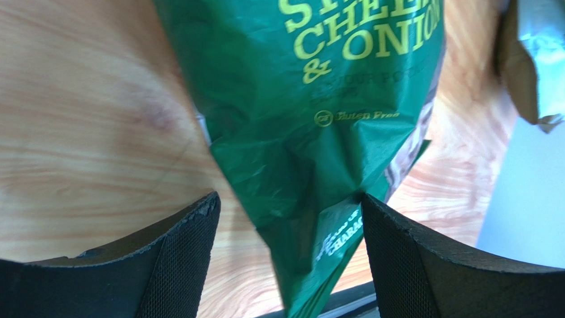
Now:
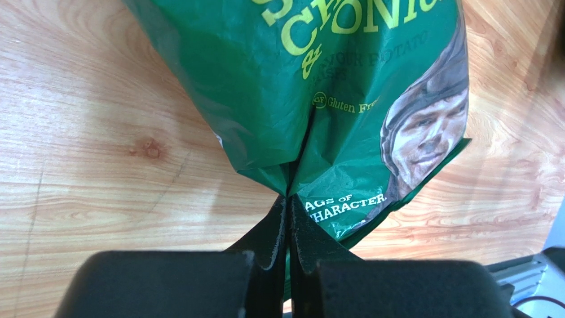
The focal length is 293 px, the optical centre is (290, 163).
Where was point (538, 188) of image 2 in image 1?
[475, 188]
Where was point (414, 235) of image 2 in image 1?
hidden
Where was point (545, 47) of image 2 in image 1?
[484, 64]
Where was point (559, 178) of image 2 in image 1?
[488, 180]
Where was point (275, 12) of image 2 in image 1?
moved
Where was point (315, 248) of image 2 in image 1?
on the gripper
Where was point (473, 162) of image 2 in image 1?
[432, 161]
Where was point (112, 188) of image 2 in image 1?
[110, 160]
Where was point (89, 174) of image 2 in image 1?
[85, 141]
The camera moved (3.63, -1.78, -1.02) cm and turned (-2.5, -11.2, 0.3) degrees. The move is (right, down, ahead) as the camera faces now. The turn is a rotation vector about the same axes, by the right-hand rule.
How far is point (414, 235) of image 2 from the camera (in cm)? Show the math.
Same point in image 1: hidden, so can't triangulate
Depth ≈ 30.0 cm
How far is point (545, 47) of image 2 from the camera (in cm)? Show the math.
Same point in image 1: (484, 64)
Lens distortion: small
Corrected for the turn = (484, 64) rotated by (2.5, 11.2, -0.3) degrees = (584, 29)
Parallax in x = 584 - 545 = 39 px
Pixels from centre = 584 - 290 = 294 px
Depth = (focal length × move right - pixels from centre × move ahead) / parallax = (293 × 3.63 - 294 × (-1.02)) / 39 = (1063.59 - (-299.88)) / 39 = 1363.47 / 39 = 35.0 cm
